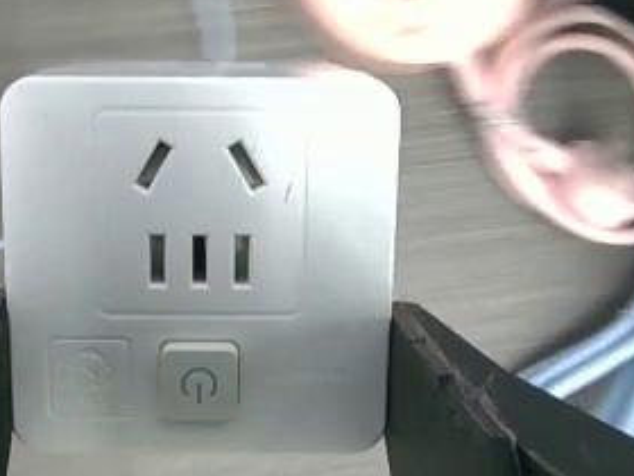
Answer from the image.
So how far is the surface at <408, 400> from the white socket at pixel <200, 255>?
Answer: about 3.7 cm
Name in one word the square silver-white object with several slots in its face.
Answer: Socket
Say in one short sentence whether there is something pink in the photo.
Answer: Yes, there is a blurry pink object with a loop at the upper right.
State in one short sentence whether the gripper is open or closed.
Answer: The gripper is partly open, with its jaws on either side of an object.
